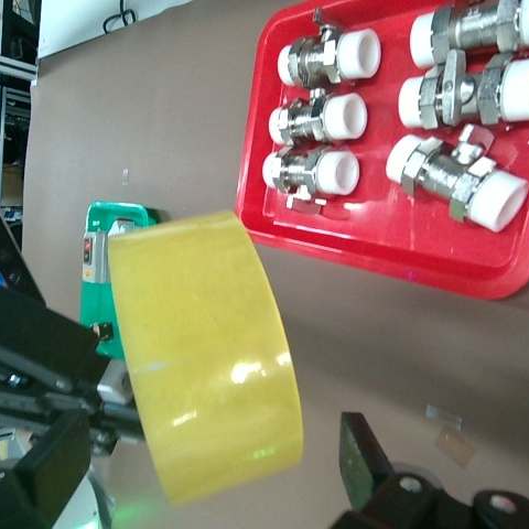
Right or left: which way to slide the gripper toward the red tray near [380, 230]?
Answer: right
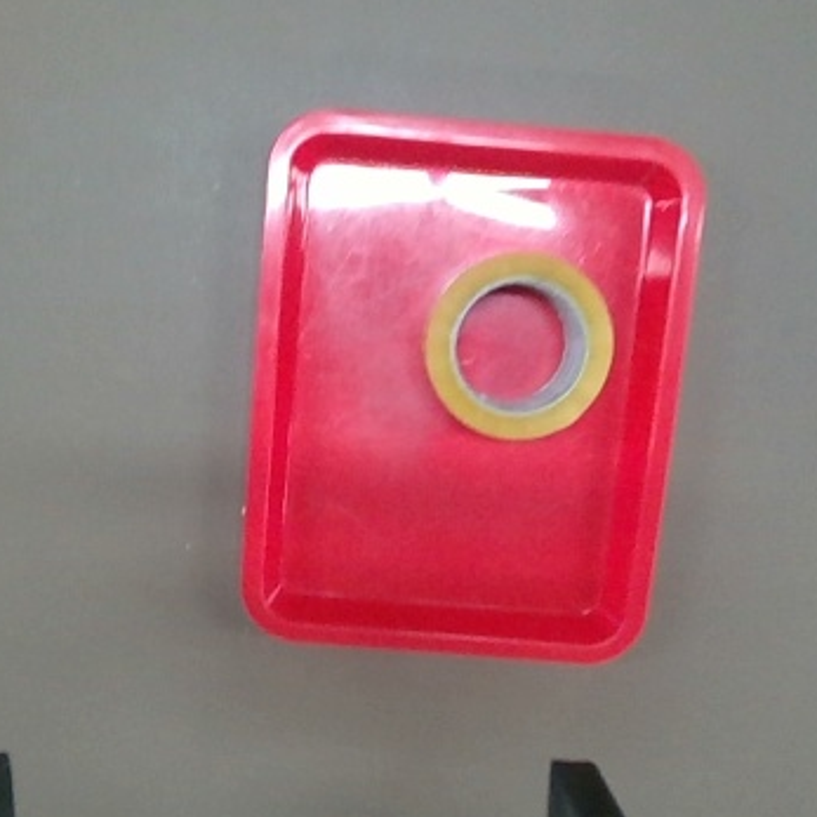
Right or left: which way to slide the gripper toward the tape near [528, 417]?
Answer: right
